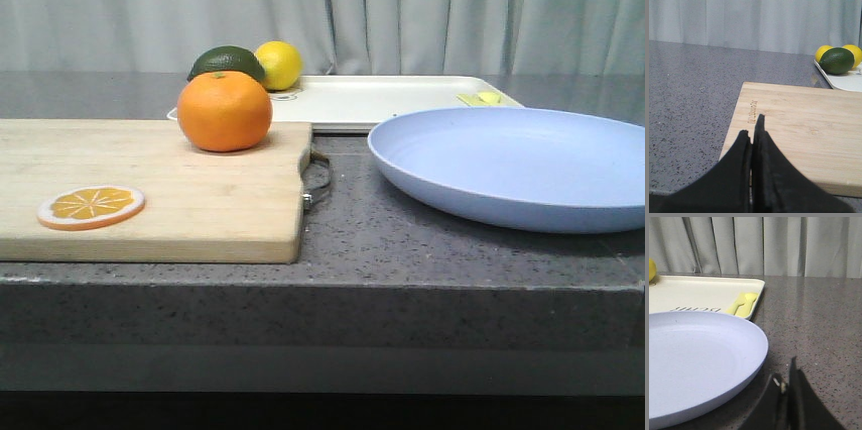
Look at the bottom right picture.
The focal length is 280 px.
How far does the hand have to reach forward to get level with the plate seen at <672, 363>? Measure in mm. A rough figure will do.
181
how much do we shift the wrist sideways to center the fingers on the plate seen at <672, 363>
Measure in mm. A rough figure will do.
left: 130
